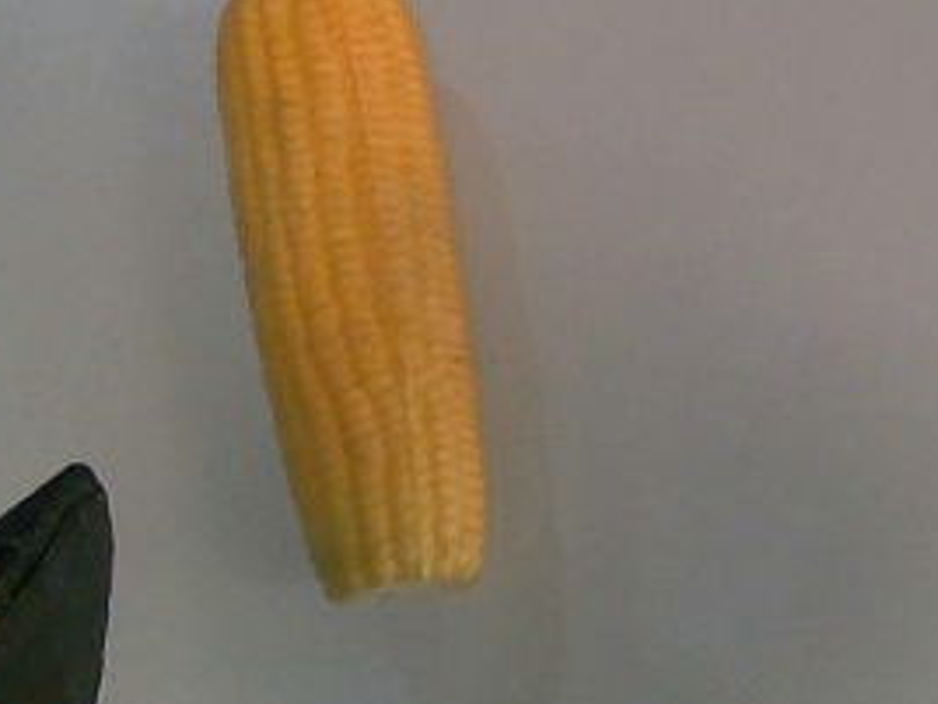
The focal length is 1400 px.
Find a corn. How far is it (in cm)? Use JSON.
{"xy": [355, 274], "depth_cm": 30.0}
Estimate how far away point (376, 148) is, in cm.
31.5
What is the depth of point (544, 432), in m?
0.345
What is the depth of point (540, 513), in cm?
33.9
